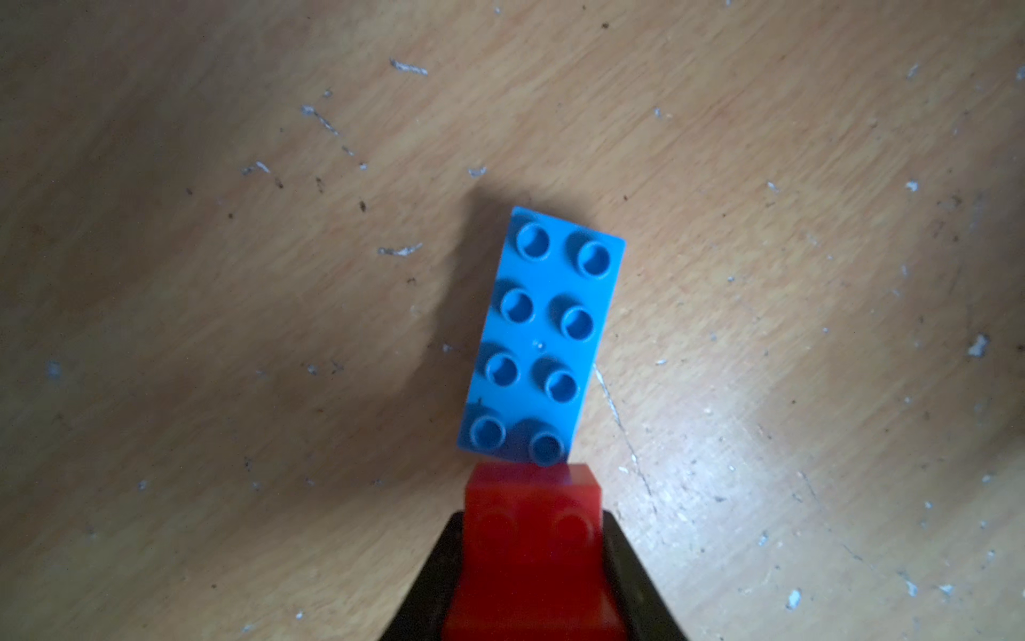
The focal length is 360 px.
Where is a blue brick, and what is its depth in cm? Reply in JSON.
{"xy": [557, 276], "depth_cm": 9.6}
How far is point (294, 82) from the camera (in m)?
0.11
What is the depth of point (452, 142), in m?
0.11
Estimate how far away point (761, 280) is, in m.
0.12
